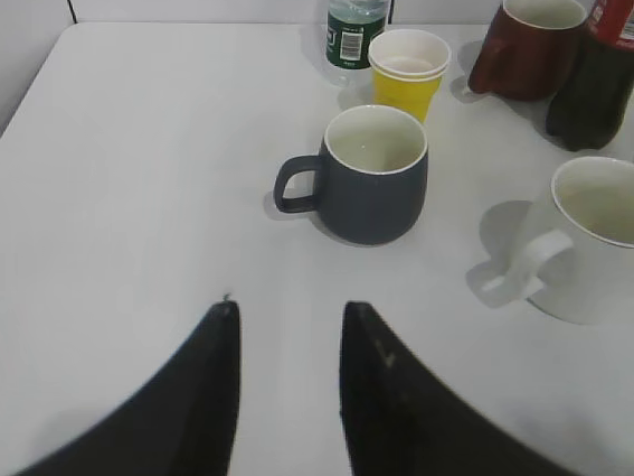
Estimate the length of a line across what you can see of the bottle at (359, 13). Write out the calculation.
True size: about 5.5 cm
Edge pixels: (328, 11), (384, 16)
Size in the image = sqrt((384 - 328)^2 + (16 - 11)^2) = 56 px
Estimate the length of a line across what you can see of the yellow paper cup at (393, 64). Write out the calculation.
True size: about 6.7 cm
Edge pixels: (369, 55), (439, 82)
Size in the image = sqrt((439 - 369)^2 + (82 - 55)^2) = 75 px
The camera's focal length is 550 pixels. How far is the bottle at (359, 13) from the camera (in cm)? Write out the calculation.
Depth = focal length * true size / size in the image = 550 * 5.5 / 56 = 54.0 cm
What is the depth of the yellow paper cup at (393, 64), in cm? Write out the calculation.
Depth = focal length * true size / size in the image = 550 * 6.7 / 75 = 49.1 cm
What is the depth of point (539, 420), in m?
0.341
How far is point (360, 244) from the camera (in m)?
0.437
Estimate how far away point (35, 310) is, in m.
0.400
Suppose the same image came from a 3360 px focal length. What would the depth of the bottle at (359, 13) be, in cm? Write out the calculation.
Depth = focal length * true size / size in the image = 3360 * 5.5 / 56 = 330.0 cm
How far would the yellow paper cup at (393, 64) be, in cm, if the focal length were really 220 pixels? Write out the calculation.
Depth = focal length * true size / size in the image = 220 * 6.7 / 75 = 19.7 cm
